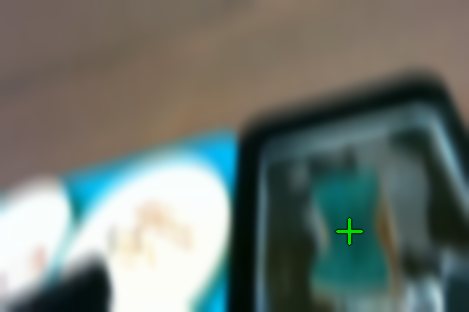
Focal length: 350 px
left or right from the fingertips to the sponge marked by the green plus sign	right
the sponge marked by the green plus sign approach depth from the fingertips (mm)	131
